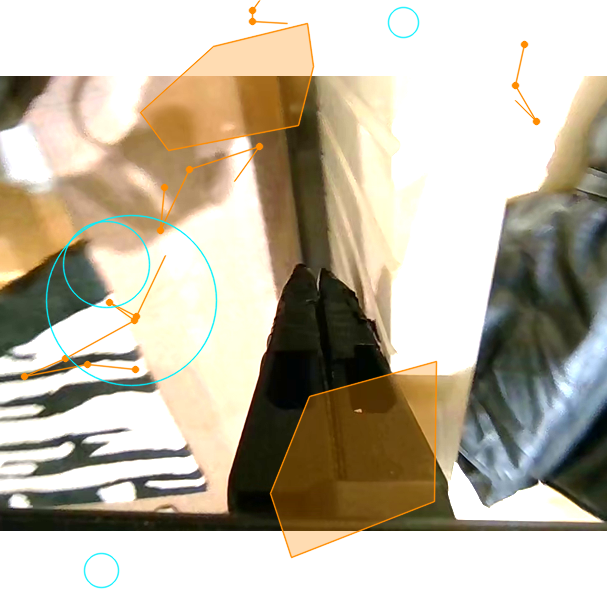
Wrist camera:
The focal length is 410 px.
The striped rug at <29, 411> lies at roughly 67cm from the camera.
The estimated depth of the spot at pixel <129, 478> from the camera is 80cm.
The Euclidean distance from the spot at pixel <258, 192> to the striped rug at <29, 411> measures 55cm.
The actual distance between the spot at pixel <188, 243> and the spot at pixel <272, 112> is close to 19cm.
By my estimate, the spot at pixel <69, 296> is 55cm from the camera.
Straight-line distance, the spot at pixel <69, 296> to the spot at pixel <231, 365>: 26cm.
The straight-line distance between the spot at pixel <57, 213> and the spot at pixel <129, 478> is 56cm.
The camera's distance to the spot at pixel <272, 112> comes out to 44cm.
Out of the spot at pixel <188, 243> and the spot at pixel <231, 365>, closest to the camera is the spot at pixel <188, 243>.
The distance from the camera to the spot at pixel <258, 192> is 49cm.
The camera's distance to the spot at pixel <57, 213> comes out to 48cm.
